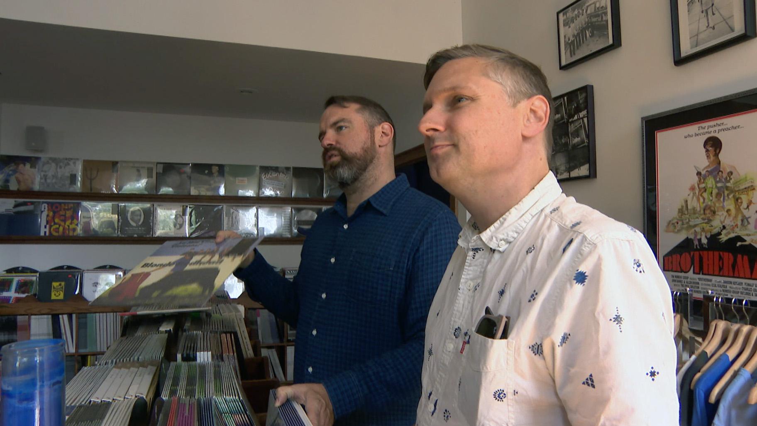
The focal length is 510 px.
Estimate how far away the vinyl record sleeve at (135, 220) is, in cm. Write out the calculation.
Opposite edges: (117, 220), (153, 220)
True size ≈ 31.9 cm
Size in the image = 153 − 117 = 36 px
Distance from the camera = focal length × true size / size in the image = 510 × 31.9 / 36 = 451.9 cm
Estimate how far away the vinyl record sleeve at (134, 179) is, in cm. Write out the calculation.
Opposite edges: (117, 177), (155, 177)
True size ≈ 34.6 cm
Size in the image = 155 − 117 = 38 px
Distance from the camera = focal length × true size / size in the image = 510 × 34.6 / 38 = 464.4 cm
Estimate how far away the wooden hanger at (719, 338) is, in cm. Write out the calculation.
Opposite edges: (721, 320), (693, 389)
True size ≈ 19.0 cm
Size in the image = √((721 − 693)² + (389 − 320)²) = 74 px
Distance from the camera = focal length × true size / size in the image = 510 × 19.0 / 74 = 130.9 cm
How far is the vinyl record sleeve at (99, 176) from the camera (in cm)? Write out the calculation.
Opposite edges: (81, 176), (116, 176)
True size ≈ 31.0 cm
Size in the image = 116 − 81 = 35 px
Distance from the camera = focal length × true size / size in the image = 510 × 31.0 / 35 = 451.7 cm
